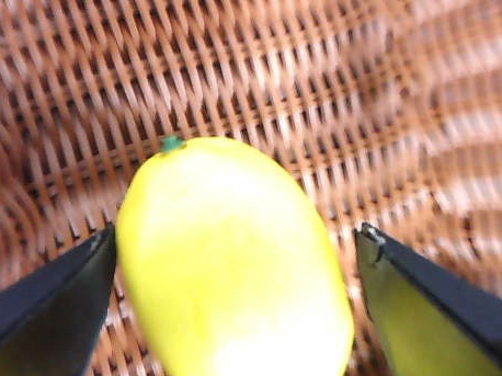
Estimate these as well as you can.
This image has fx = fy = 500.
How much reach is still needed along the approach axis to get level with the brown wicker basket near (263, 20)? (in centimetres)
7.5 cm
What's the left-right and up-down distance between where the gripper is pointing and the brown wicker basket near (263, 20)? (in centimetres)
right by 0.8 cm; up by 4.9 cm
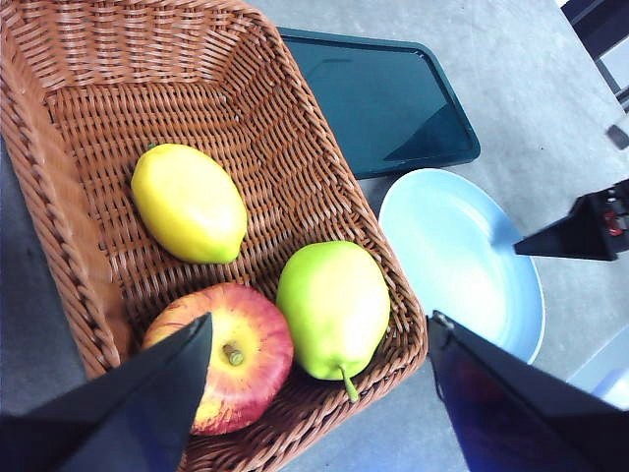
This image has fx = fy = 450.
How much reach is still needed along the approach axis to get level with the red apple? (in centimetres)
7.5 cm
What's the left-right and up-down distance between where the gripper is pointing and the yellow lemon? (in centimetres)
left by 7.5 cm; up by 0.1 cm
